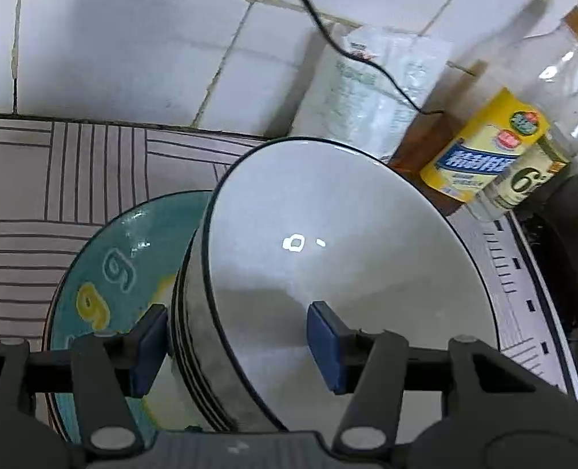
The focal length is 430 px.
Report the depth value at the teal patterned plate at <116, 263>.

about 215 mm

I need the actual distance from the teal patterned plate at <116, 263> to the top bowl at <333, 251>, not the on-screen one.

about 120 mm

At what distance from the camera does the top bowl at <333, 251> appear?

about 169 mm

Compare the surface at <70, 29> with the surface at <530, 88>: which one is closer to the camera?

the surface at <70, 29>

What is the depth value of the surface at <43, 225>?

about 237 mm

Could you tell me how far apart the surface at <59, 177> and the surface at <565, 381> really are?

about 587 mm

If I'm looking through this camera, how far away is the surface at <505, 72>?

about 325 mm

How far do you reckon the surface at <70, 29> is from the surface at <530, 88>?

about 363 mm

